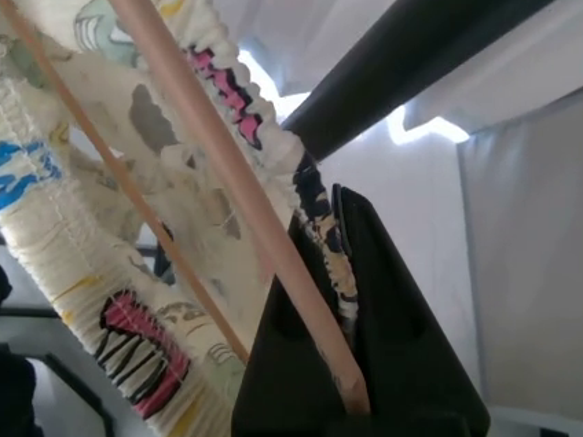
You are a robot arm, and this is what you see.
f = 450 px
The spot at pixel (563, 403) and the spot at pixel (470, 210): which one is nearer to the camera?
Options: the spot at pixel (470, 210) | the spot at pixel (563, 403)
the spot at pixel (563, 403)
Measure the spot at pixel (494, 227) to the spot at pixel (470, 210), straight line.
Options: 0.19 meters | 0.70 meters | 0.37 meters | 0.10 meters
0.10 meters
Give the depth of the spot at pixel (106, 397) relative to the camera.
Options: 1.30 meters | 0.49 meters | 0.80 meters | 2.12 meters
0.80 meters
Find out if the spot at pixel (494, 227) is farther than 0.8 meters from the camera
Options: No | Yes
Yes
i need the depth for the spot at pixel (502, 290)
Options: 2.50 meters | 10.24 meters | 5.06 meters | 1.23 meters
1.23 meters
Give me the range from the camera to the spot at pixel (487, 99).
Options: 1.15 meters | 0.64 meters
1.15 meters
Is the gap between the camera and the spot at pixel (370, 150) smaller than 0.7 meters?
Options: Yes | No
No
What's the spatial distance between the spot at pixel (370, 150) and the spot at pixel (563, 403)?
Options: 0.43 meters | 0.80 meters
0.80 meters
